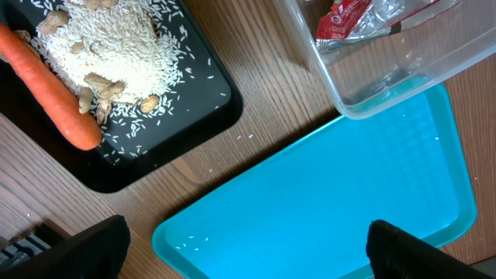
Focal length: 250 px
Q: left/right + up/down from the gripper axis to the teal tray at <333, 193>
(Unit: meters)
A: right 0.117 meters, then down 0.147 meters
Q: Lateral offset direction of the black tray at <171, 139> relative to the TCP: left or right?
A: left
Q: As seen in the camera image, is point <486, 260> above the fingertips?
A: no
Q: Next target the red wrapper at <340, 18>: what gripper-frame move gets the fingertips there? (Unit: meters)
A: right 0.076 meters, then up 0.071 meters, then forward 0.159 meters
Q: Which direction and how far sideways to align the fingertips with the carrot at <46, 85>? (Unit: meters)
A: left 0.183 meters
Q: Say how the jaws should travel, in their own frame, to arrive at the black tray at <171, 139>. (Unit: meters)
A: left 0.087 meters, then down 0.053 meters, then forward 0.185 meters
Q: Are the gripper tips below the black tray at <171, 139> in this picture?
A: yes
